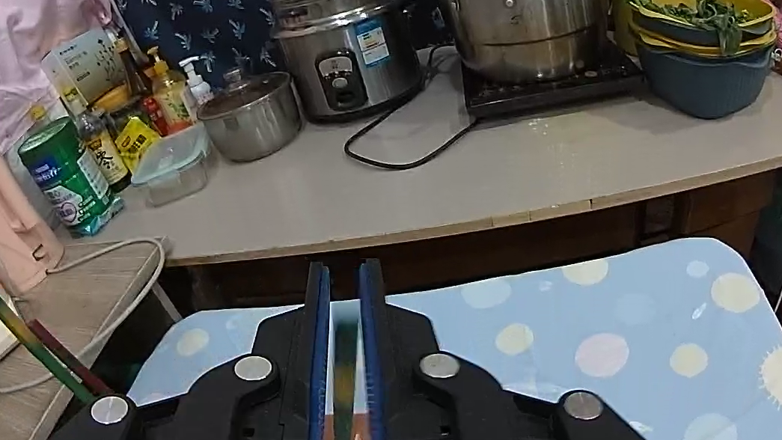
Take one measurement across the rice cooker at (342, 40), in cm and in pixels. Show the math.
Actual size: about 22.8 cm
Edges: (282, 54), (408, 27)
Size in the image = sqrt((408 - 282)^2 + (54 - 27)^2) = 129 px
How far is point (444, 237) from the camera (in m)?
0.555
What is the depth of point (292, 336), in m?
0.090
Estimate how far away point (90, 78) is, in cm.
100.4
